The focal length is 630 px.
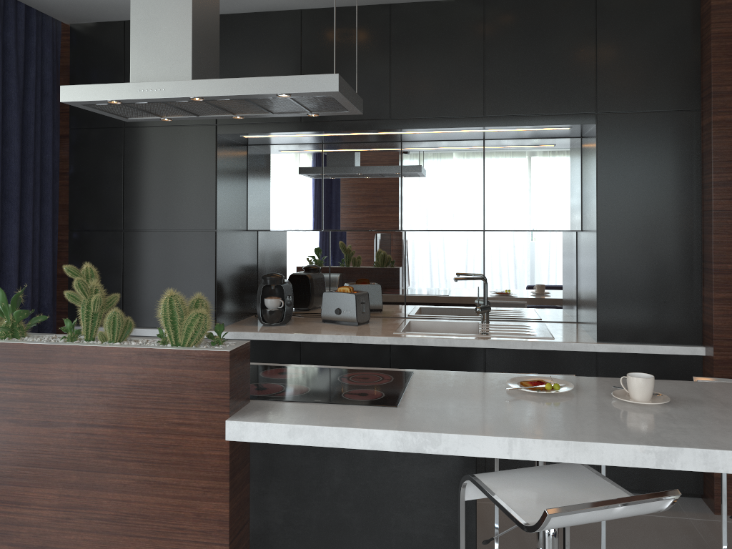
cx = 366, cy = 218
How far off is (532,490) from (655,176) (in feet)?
6.56

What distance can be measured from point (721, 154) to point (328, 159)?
84.4 inches

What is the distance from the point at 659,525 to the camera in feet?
9.35

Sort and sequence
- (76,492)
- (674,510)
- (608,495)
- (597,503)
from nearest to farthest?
(597,503), (608,495), (76,492), (674,510)

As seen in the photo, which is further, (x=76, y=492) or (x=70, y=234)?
(x=70, y=234)

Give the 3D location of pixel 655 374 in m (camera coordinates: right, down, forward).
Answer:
(1.44, 0.78, 3.14)

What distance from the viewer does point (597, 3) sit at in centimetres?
321

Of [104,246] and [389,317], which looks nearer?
[104,246]

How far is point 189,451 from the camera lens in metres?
1.96

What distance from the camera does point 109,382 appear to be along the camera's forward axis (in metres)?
2.01

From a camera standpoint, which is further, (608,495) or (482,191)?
(482,191)

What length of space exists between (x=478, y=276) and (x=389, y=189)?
2.59 ft

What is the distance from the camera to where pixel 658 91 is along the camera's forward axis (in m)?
3.15

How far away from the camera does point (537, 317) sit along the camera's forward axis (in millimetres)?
3896

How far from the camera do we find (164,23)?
2.34 meters

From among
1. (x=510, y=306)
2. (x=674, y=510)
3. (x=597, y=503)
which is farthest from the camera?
(x=510, y=306)

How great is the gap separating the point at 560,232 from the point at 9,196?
313cm

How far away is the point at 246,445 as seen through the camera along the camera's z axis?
2.07 meters

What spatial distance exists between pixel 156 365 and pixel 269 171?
2.17 metres

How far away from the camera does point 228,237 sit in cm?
374

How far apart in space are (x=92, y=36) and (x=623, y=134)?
3.03m

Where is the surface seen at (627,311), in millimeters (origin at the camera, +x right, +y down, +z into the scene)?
(1314, 467, 3167)

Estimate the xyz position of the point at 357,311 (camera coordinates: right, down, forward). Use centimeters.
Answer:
(-5, 55, 371)
